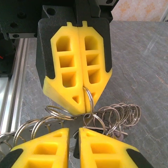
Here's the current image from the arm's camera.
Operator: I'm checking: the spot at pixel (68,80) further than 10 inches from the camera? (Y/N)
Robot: N
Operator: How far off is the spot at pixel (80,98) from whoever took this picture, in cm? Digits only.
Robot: 9.7
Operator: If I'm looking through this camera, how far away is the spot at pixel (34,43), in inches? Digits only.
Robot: 17.9
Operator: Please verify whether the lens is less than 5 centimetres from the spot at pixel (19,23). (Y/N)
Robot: N
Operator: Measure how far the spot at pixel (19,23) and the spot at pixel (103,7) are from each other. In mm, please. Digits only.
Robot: 76
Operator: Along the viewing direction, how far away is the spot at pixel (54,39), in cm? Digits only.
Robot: 8.6
